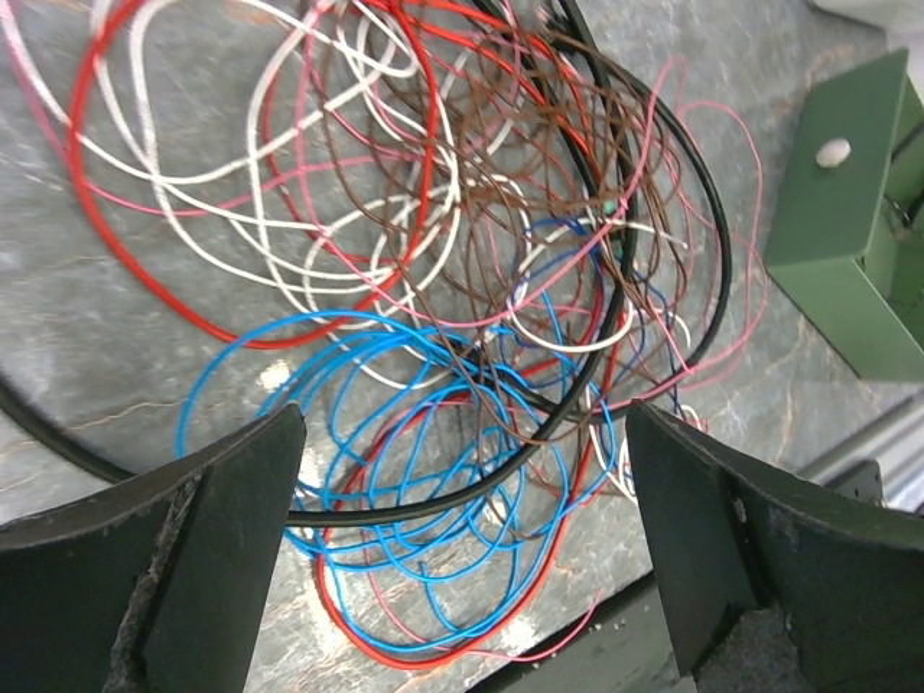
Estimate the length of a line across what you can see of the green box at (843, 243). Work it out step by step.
Actual size ≈ 22.3 cm
Edges: (843, 74), (843, 357)
Size in pixels = 357 - 74 = 283 px
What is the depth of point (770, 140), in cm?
42.0
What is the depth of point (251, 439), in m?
0.116
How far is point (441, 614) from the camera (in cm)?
24.7
